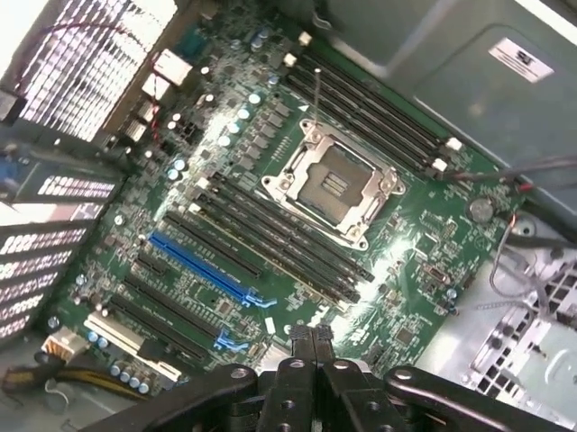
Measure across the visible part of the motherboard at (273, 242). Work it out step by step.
Actual span ≈ 29.4 cm
Edges: (130, 154), (429, 339)
Apparent span = sqrt((429 - 130)^2 + (339 - 154)^2) = 352 px
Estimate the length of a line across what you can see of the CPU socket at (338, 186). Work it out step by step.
Actual span ≈ 8.3 cm
Edges: (291, 156), (377, 212)
Apparent span = sqrt((377 - 291)^2 + (212 - 156)^2) = 103 px
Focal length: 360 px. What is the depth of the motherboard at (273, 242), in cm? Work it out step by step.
Depth = focal length * actual span / apparent span = 360 * 29.4 / 352 = 30.1 cm
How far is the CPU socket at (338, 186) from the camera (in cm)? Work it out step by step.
Depth = focal length * actual span / apparent span = 360 * 8.3 / 103 = 29.0 cm
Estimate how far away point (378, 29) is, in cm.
24.0
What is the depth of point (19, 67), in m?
0.15
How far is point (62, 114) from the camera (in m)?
0.21
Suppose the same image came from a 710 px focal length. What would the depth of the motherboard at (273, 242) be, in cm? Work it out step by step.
Depth = focal length * actual span / apparent span = 710 * 29.4 / 352 = 59.3 cm
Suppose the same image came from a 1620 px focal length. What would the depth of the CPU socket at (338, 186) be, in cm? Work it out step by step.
Depth = focal length * actual span / apparent span = 1620 * 8.3 / 103 = 130.5 cm
